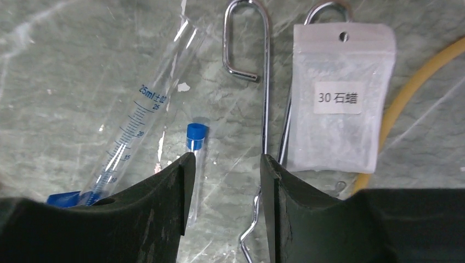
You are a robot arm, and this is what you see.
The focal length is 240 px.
> Does the white packet at (341, 68) lie within pixel columns width / 2 to width?
yes
> If the white packet at (341, 68) switched sides relative to the gripper, would it end up on the camera's right?
no
